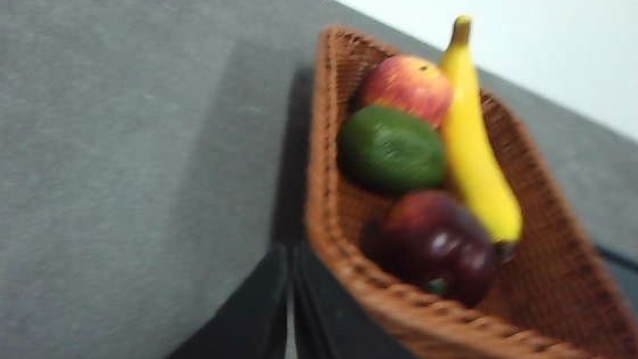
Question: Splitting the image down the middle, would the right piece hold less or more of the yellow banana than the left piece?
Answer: More.

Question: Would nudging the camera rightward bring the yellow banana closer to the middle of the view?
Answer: Yes.

